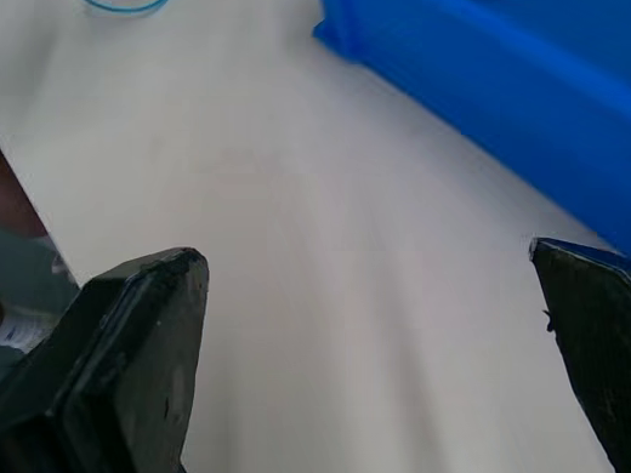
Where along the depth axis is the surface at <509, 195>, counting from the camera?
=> 25 cm
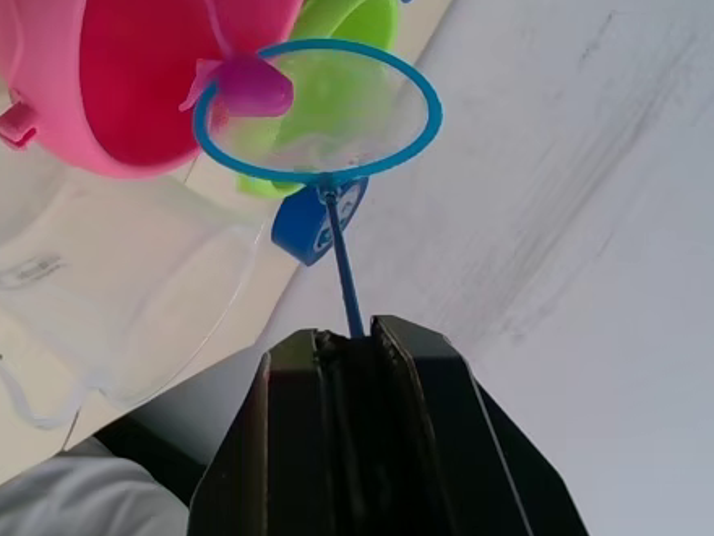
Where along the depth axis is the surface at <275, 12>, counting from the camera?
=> 22 cm
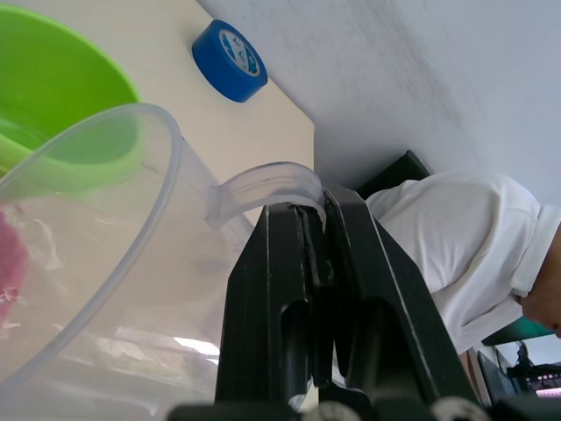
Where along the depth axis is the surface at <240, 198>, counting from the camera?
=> 8 cm
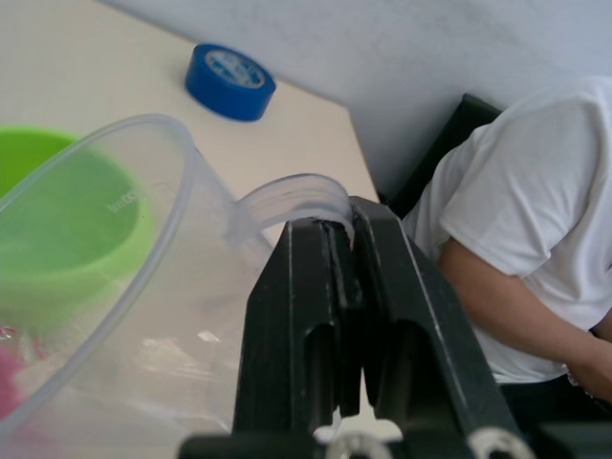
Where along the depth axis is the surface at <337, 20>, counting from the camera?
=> 62 cm
